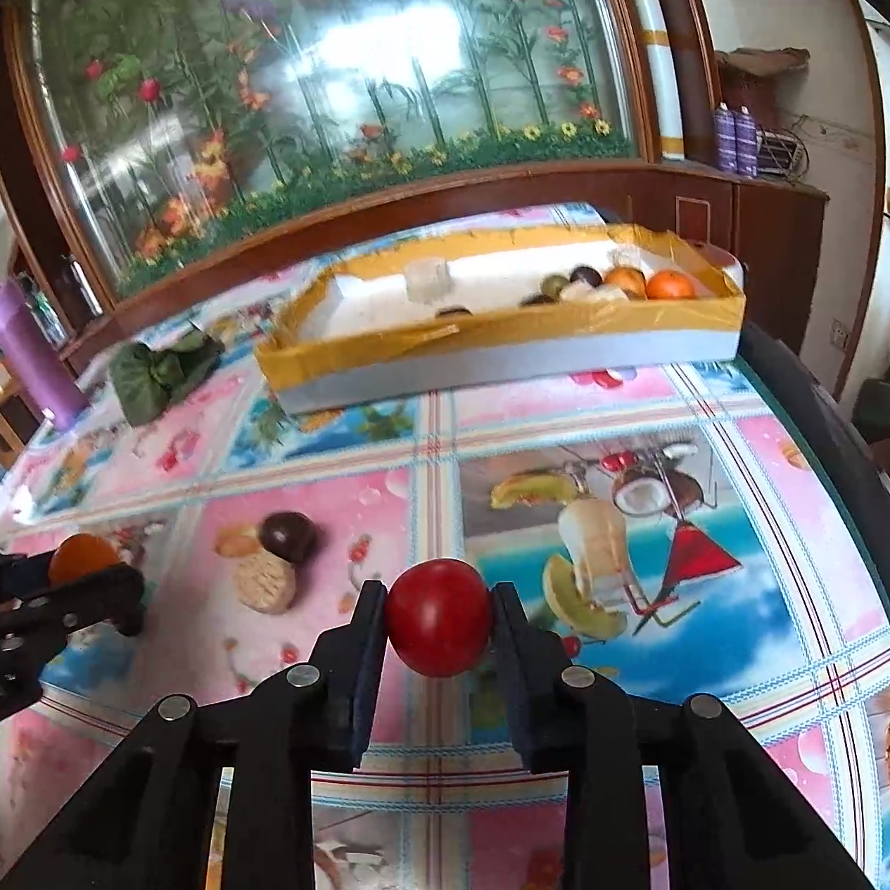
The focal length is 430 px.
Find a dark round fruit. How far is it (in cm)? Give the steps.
Location: (285, 533)
Edges: (262, 521), (314, 547)
Apparent size = sqrt((314 - 262)**2 + (547 - 521)**2) = 58 px
Physical size ~ 2.5 cm
Distance = focal length * physical size / apparent size = 430 * 2.5 / 58 = 18.5 cm
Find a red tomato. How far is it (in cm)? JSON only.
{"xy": [438, 606], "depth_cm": 10.2}
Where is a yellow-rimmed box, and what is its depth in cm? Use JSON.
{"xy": [352, 339], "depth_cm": 21.2}
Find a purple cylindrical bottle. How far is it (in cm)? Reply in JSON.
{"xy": [67, 403], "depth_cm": 40.6}
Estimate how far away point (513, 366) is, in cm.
22.7
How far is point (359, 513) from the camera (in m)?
0.196
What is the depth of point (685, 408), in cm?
19.4
